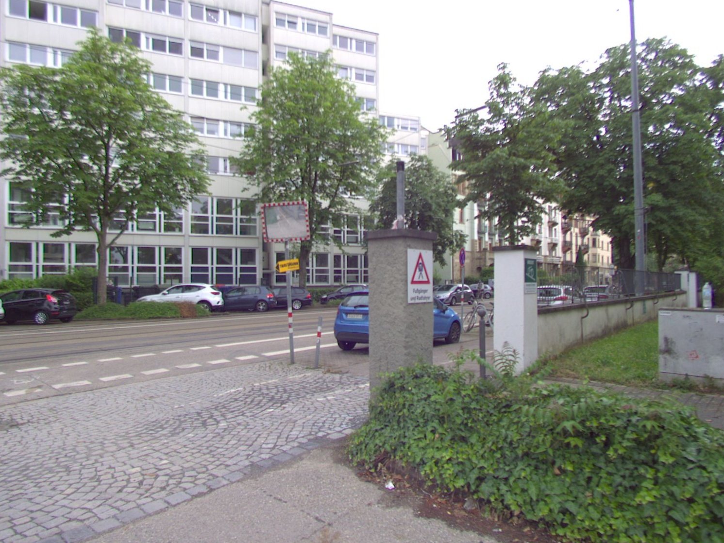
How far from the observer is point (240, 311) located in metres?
26.4

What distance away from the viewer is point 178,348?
1143 centimetres

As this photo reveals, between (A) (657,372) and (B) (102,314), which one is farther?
(B) (102,314)

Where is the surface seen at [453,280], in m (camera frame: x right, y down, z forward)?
(10.94, 1.05, 59.07)

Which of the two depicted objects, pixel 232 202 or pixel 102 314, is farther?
pixel 232 202

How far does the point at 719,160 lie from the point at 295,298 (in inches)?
874

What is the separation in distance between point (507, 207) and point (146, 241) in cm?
2638

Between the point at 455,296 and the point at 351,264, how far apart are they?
19568mm

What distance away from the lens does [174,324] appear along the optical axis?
64.9ft

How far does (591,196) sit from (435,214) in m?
11.4

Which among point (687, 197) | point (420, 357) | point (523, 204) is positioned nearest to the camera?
point (420, 357)

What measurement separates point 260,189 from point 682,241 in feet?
111

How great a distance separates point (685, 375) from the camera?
6.30 m

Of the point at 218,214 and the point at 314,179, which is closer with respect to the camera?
the point at 314,179

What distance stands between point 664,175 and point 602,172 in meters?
2.91

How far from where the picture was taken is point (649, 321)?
14.3 m

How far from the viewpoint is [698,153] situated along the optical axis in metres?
24.3

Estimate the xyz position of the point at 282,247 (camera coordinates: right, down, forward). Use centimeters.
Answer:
(-698, -204, 4202)

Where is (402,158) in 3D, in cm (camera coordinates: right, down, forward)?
(41, -112, 498)

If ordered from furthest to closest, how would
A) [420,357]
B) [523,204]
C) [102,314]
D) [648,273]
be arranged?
[102,314] > [523,204] > [648,273] > [420,357]

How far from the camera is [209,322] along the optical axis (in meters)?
20.6

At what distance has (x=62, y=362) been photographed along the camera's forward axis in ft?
31.8

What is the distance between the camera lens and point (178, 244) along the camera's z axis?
34847 millimetres
